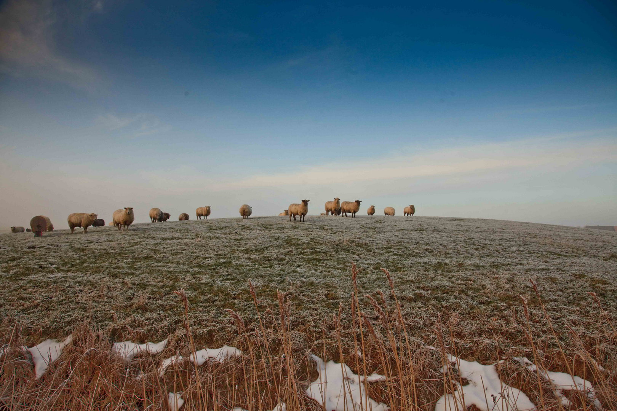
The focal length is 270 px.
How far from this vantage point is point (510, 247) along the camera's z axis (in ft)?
52.3

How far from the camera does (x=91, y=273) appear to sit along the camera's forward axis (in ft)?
36.5

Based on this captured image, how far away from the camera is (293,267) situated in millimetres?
12078

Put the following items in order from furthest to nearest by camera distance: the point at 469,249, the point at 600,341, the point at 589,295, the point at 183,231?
the point at 183,231
the point at 469,249
the point at 589,295
the point at 600,341

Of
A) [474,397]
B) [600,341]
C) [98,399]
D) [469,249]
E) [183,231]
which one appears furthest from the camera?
[183,231]

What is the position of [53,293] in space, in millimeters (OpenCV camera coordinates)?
(-8583, 2985, 9172)

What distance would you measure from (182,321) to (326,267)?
20.7 ft

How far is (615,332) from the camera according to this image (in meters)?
3.51

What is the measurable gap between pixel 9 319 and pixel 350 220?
22902 millimetres

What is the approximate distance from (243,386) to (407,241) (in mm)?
14064

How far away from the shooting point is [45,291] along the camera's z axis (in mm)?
9383

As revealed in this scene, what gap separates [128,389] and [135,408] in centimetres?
76

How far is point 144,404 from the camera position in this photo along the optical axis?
3.71 metres

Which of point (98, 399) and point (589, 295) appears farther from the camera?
point (589, 295)

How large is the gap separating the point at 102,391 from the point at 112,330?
117 inches

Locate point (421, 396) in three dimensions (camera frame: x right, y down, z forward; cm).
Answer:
(189, 320, 456)

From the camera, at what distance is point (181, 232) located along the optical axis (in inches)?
778

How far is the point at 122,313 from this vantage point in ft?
26.2

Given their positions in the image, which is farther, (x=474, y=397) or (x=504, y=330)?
(x=504, y=330)

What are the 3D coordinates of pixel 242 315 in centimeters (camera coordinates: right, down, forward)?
(-195, 322, 798)

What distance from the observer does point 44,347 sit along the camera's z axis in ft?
21.0

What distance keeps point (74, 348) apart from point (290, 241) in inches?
463

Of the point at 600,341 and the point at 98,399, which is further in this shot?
the point at 600,341
